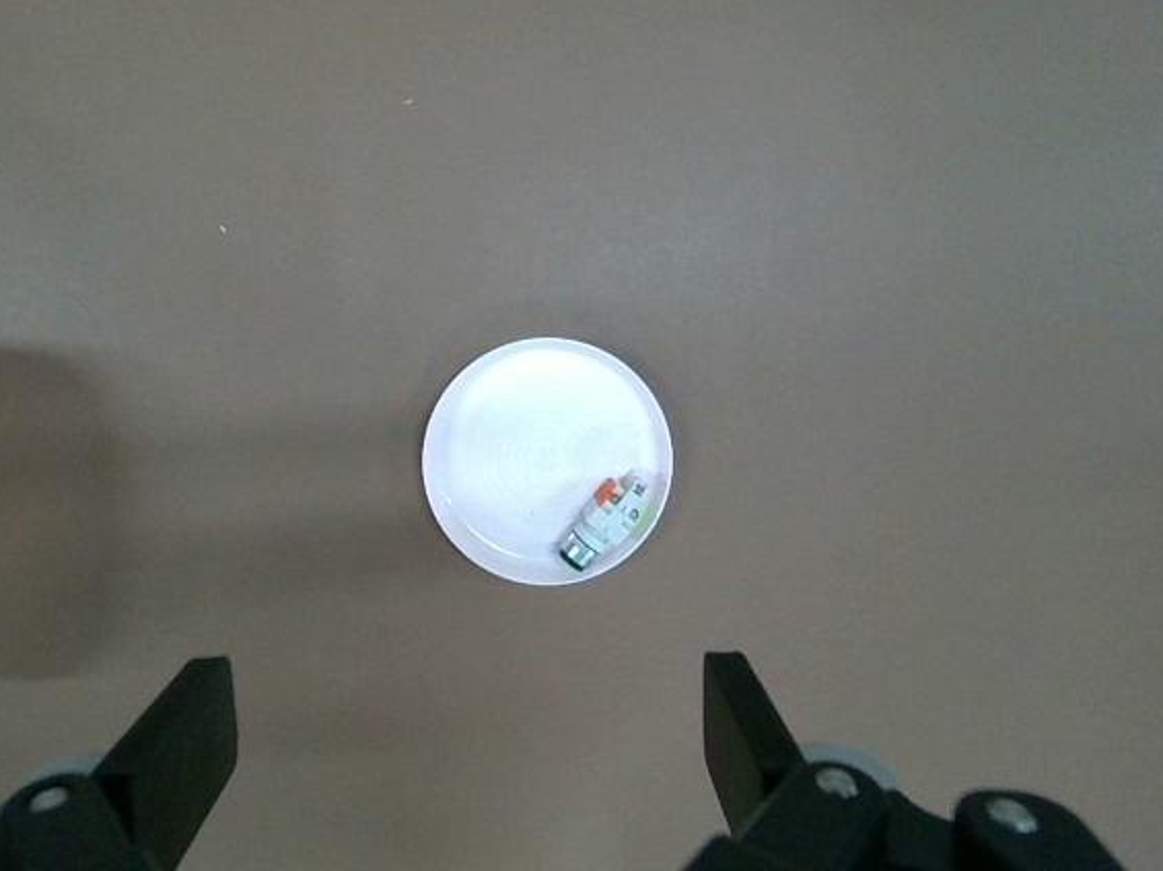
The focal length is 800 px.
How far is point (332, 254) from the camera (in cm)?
59.6
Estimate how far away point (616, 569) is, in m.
0.61
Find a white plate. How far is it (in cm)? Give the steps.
Pixel: (546, 419)
Endpoints: (491, 571), (602, 350)
Size in pixels = sqrt((602 - 491)**2 + (571 - 350)**2) = 247 px
Real size ~ 18.5 cm
Distance from the camera = focal length * real size / size in pixels = 800 * 18.5 / 247 = 59.9 cm
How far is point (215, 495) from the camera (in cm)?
60.8
